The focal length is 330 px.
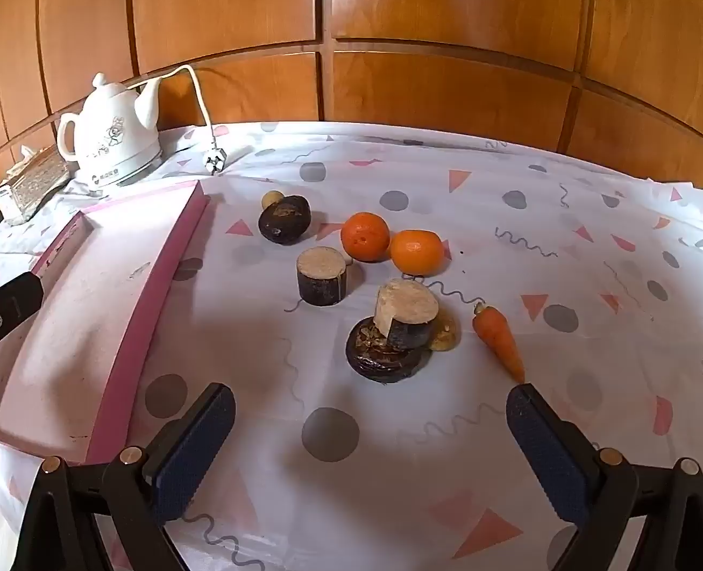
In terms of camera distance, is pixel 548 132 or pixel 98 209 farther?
pixel 548 132

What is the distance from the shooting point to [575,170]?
40.8cm

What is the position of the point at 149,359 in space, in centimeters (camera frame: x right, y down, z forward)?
(-13.8, 5.0, 19.1)

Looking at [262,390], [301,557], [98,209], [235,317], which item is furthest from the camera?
[98,209]

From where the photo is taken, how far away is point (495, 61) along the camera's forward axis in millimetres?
364

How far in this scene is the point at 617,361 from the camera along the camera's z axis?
18.3cm

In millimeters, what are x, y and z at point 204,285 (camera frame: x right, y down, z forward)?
(-116, 0, 244)

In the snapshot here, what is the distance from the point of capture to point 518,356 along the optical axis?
188 millimetres

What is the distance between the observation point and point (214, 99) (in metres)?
0.473

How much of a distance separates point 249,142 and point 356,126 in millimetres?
172

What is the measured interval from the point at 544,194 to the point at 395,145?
223 millimetres

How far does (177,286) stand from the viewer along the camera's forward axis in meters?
0.243

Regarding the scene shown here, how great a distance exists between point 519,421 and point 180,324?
0.710 ft

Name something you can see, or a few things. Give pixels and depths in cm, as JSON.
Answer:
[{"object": "small yellow fruit", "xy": [270, 197], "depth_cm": 31.2}, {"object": "carrot", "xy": [500, 337], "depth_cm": 19.4}]

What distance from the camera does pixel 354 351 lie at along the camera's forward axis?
183mm

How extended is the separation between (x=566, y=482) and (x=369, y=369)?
0.127 m

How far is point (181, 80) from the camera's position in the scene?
44.9cm

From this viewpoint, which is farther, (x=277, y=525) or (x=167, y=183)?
(x=167, y=183)
